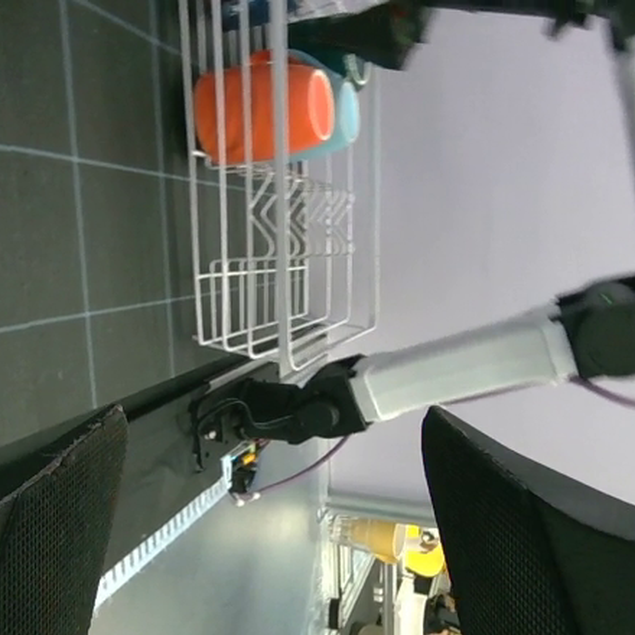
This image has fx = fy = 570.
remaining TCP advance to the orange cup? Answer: Approximately 36.5 cm
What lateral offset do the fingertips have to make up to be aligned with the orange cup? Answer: 2.7 cm to the right
